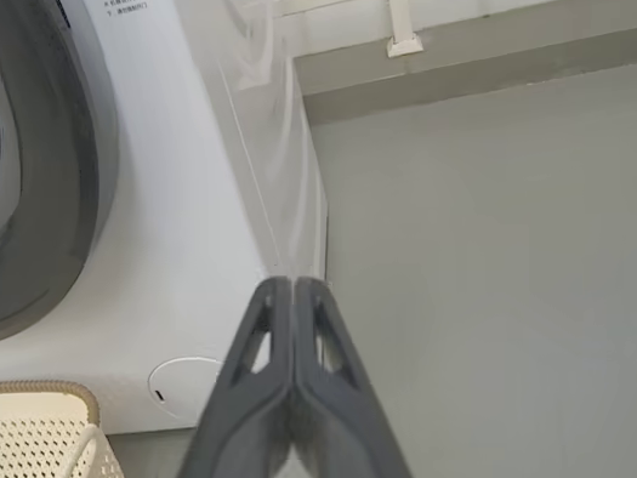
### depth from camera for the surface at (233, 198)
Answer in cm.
44.4 cm

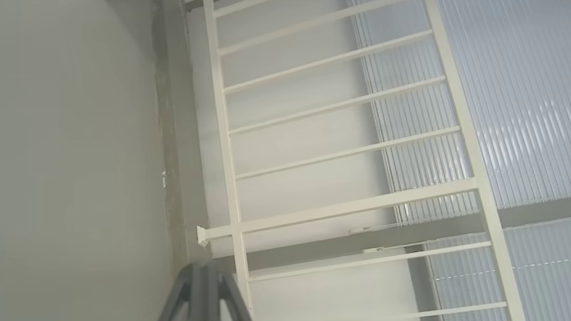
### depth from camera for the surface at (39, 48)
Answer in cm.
83.2 cm

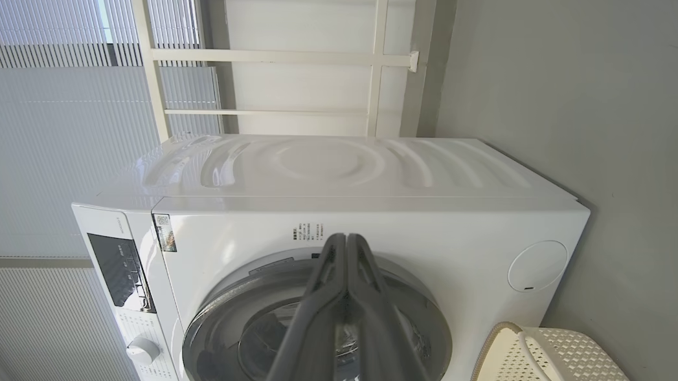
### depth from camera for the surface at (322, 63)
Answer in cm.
110.1 cm

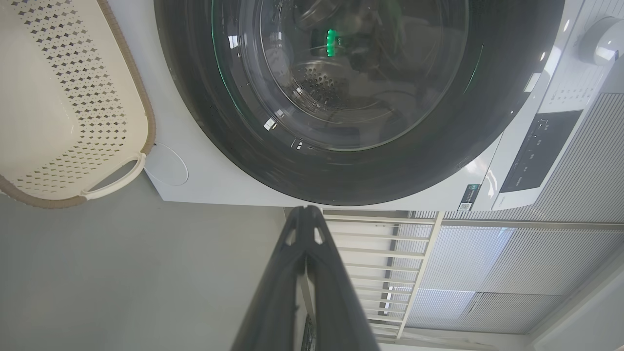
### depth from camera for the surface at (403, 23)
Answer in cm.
31.0 cm

